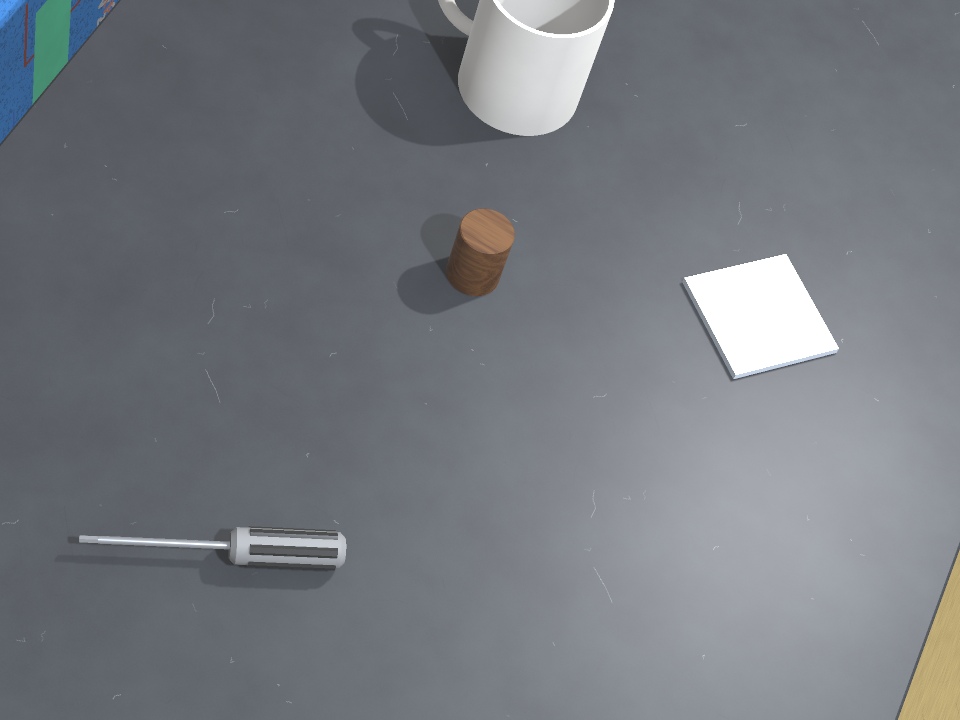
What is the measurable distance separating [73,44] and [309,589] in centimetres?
69.1

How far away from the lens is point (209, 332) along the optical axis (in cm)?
121.7

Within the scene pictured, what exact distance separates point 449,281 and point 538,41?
0.512 feet

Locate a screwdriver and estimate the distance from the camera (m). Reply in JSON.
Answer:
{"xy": [260, 547], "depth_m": 1.124}

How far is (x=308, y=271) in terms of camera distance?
1255mm

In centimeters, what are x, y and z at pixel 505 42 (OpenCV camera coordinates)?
(1.6, -19.5, 128.6)

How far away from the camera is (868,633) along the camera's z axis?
1.195 m

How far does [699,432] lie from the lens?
4.093ft

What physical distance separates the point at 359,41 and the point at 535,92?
0.428 ft

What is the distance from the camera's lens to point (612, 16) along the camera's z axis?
1.421m

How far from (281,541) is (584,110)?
397 millimetres

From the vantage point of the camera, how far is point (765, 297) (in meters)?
1.308

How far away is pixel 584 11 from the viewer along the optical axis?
133.9cm

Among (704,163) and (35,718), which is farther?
(704,163)

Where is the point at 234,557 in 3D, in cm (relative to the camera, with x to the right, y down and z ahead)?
(-13.2, 10.6, 112.4)

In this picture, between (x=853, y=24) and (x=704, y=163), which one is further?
(x=853, y=24)

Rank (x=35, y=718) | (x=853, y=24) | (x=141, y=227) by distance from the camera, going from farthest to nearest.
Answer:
(x=853, y=24) > (x=141, y=227) > (x=35, y=718)

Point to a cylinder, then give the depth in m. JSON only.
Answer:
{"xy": [480, 252], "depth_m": 1.232}

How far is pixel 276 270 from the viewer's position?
1.250m
